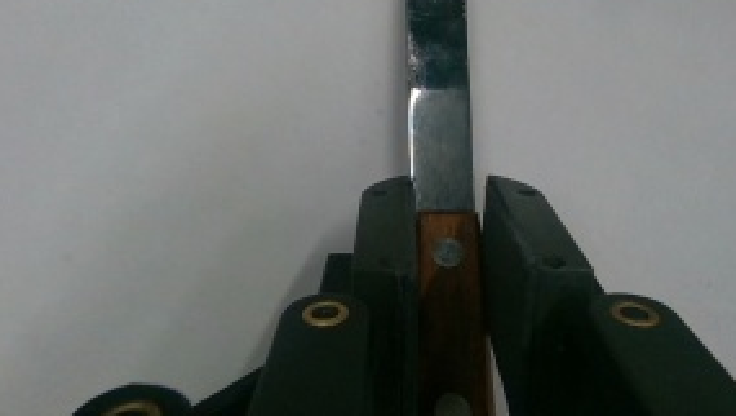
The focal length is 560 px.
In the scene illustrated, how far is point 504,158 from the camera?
123 millimetres

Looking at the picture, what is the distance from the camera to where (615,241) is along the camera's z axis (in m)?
0.116

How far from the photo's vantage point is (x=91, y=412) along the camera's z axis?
0.058 metres

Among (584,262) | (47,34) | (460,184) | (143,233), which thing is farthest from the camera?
(47,34)

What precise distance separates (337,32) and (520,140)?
5.4 centimetres

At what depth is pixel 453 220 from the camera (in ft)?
0.315

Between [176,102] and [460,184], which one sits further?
[176,102]

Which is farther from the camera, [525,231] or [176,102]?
[176,102]

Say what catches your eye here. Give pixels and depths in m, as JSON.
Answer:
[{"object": "brown wooden handle", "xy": [453, 370], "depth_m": 0.084}]

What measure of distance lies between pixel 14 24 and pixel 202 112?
5.8 centimetres

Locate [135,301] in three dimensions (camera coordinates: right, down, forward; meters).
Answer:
(-0.046, 0.018, 0.114)

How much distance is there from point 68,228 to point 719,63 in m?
0.157

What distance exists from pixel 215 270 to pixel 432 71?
60mm

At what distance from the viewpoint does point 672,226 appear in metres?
0.117

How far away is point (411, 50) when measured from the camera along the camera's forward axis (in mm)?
117

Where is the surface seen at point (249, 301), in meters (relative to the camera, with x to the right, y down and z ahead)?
(-0.023, 0.018, 0.113)

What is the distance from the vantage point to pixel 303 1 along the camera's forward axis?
14.6cm

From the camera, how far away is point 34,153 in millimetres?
129
